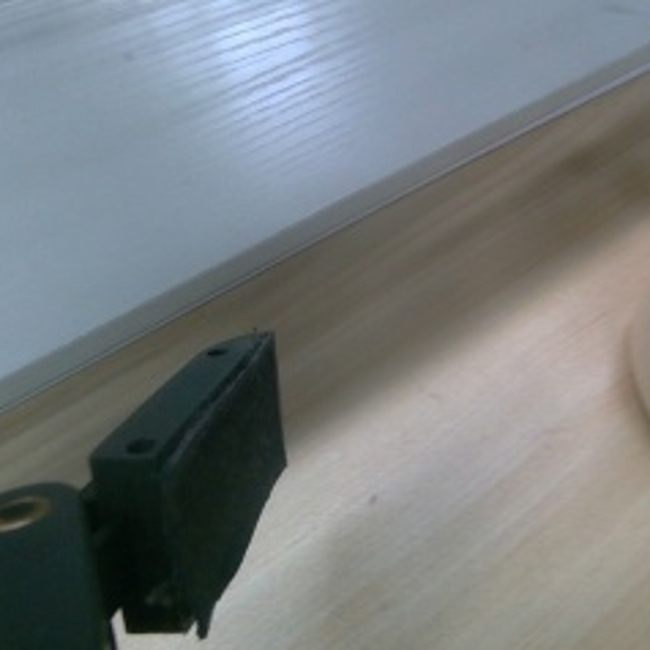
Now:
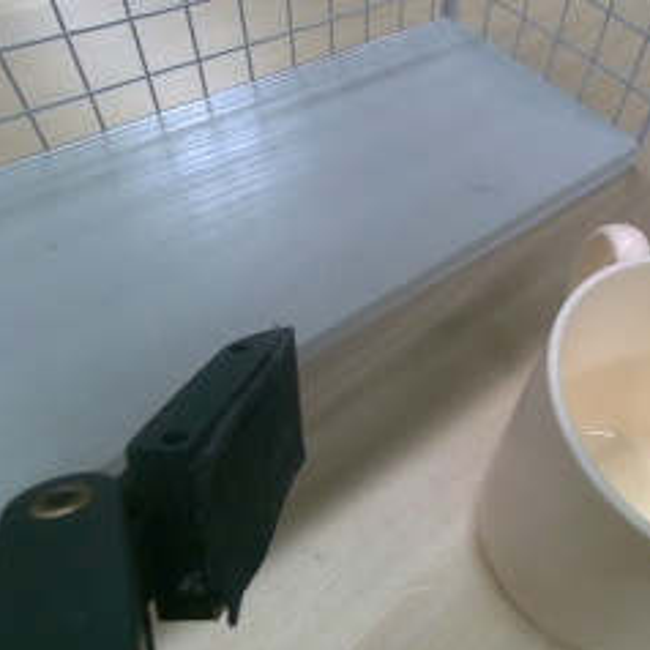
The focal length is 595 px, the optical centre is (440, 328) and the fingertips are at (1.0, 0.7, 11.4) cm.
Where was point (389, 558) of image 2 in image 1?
[520, 403]
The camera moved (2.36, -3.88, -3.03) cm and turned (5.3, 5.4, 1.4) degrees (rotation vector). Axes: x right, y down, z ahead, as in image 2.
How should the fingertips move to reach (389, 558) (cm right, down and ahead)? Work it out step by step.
Match in image 1: (520, 403)
Lens distortion: small
Without the rotation = (520, 403) rotated by (-5.3, -5.4, -1.4) degrees = (467, 458)
Parallax in y = 458 - 558 = -100 px
Pixels from centre = 458 - 328 = 130 px
Depth = (focal length * move down - pixels from centre * move ahead) / parallax = (595 * (-3.88) - 130 * (-3.03)) / (-100) = (-2308.6 - (-393.9)) / (-100) = -1914.7 / (-100) = 19.1 cm
Right of the camera = (x - centre x) * depth / focal length = (389 - 440) * 19.1 / 595 = -1.6 cm
Down from the camera = (y - centre y) * depth / focal length = (558 - 328) * 19.1 / 595 = 7.4 cm
From the fingertips = (right, down, depth) - fingertips = (-1.6, 7.4, 19.1) - (1.0, 0.7, 11.4) = (-2.6, 6.7, 7.7) cm
If I closed now, would that point be between the fingertips? no
